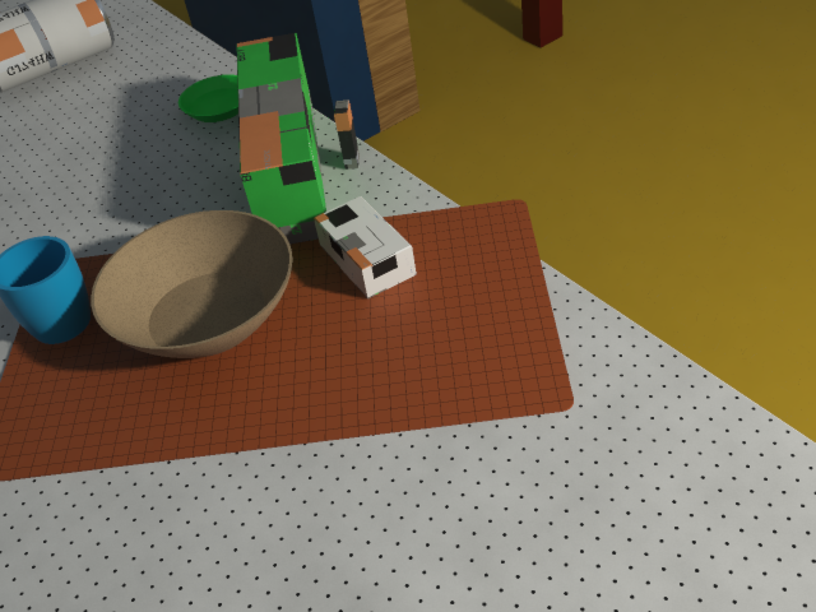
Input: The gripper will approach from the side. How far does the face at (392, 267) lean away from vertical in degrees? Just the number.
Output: 0
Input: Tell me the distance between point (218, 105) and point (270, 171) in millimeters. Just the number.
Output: 226
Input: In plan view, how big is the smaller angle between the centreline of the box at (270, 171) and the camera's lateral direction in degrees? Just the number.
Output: 82
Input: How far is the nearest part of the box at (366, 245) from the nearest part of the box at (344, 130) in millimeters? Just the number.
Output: 73
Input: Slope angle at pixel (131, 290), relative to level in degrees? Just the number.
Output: 52
